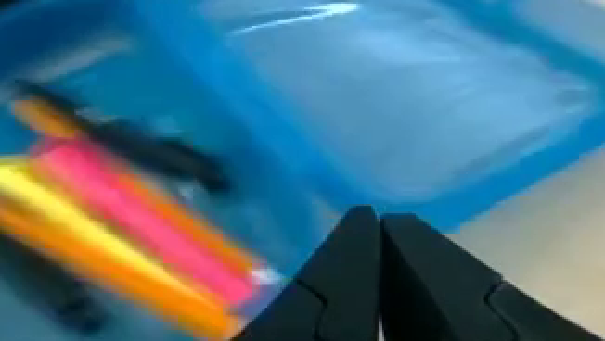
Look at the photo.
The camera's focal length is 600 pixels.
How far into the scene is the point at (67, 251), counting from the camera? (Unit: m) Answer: 0.200 m
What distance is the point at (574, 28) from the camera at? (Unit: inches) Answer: 9.3 in
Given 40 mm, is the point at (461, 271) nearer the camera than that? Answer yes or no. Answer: no
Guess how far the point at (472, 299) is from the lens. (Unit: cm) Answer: 7.1 cm
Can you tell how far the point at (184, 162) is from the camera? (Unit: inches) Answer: 8.6 in
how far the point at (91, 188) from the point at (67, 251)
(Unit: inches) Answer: 1.0 in
